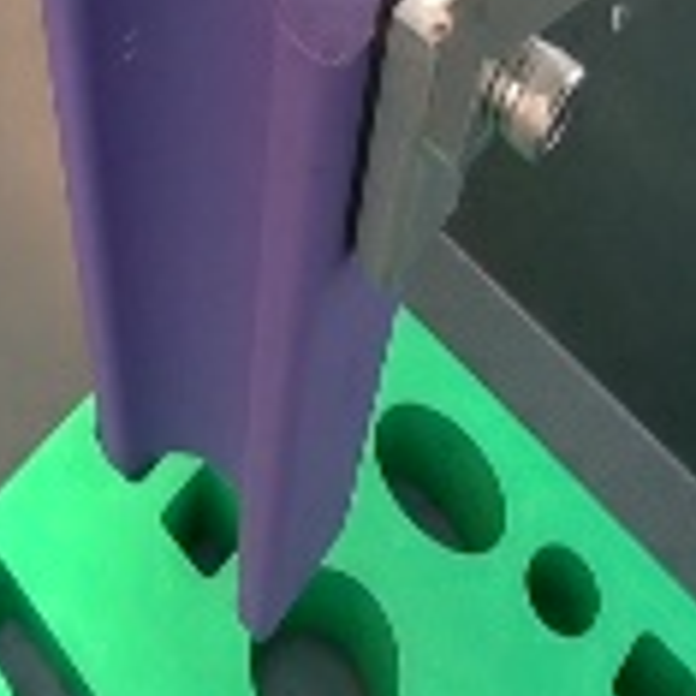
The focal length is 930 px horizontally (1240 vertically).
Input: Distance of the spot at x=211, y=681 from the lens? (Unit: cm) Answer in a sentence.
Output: The photo places the spot at x=211, y=681 at a depth of 32.3 centimetres.
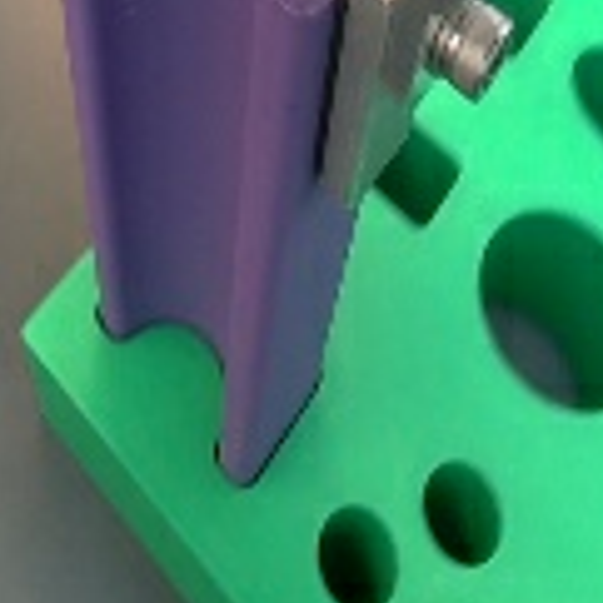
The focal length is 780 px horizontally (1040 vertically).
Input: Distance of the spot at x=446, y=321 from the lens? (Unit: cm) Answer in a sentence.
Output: The photo places the spot at x=446, y=321 at a depth of 24.8 centimetres.
